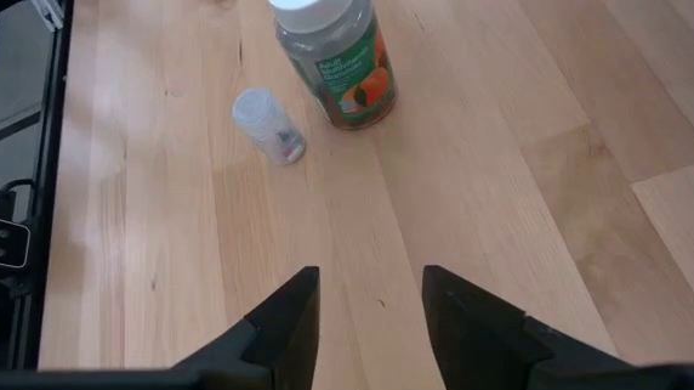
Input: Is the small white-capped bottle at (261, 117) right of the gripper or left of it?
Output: left
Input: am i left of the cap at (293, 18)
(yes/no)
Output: no
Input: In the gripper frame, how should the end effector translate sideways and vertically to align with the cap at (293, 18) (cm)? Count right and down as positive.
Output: (-3.9, -8.4)
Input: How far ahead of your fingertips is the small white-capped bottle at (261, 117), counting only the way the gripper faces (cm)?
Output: 18.1
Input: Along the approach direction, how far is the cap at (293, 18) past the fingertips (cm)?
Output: 14.8
